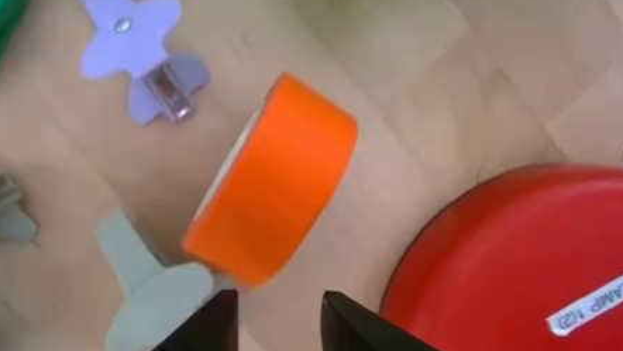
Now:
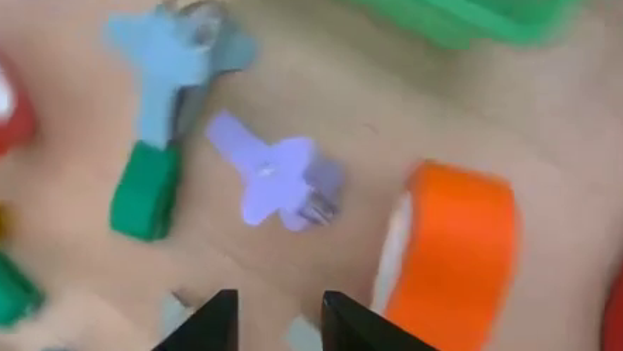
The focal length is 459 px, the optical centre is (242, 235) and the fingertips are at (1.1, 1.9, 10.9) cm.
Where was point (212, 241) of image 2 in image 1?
[42, 106]
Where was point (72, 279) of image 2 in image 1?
out of view
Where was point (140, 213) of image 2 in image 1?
out of view
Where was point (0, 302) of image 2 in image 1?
out of view
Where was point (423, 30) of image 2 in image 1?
out of view
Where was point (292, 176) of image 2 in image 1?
[150, 40]
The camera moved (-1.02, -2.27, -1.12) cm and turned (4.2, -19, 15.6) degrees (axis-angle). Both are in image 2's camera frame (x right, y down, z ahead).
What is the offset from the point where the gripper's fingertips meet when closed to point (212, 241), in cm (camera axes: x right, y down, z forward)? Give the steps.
Match in image 1: (42, 106)
Lens distortion: small
Without the rotation = (42, 106) rotated by (-4.2, 19, -15.6) degrees = (186, 184)
Disparity in y = 184 - 241 = -57 px
Pixels from centre = 184 - 235 = -51 px
Depth = (focal length × move down - pixels from centre × move ahead) / disparity = (459 × (-2.27) - (-51) × (-1.12)) / (-57) = (-1041.93 - 57.12) / (-57) = -1099.05 / (-57) = 19.3 cm
Right of the camera = (x - centre x) × depth / focal length = (212 - 242) × 19.3 / 459 = -1.3 cm
Down from the camera = (y - centre y) × depth / focal length = (241 - 235) × 19.3 / 459 = 0.3 cm
From the fingertips = (right, down, depth) - fingertips = (-1.3, 0.3, 19.3) - (1.1, 1.9, 10.9) = (-2.4, -1.6, 8.4) cm
Would closing now pinch that exact spot? no
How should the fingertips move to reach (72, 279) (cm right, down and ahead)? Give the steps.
Match in image 1: out of view, so can't triangulate
Estimated depth ≈ 20.3 cm
Right of the camera = (x - centre x) × depth / focal length = (72 - 242) × 20.3 / 459 = -7.5 cm
Down from the camera = (y - centre y) × depth / focal length = (279 - 235) × 20.3 / 459 = 1.9 cm
From the fingertips = (right, down, depth) - fingertips = (-7.5, 1.9, 20.3) - (1.1, 1.9, 10.9) = (-8.6, 0.0, 9.4) cm
Would closing now pinch that exact spot? no
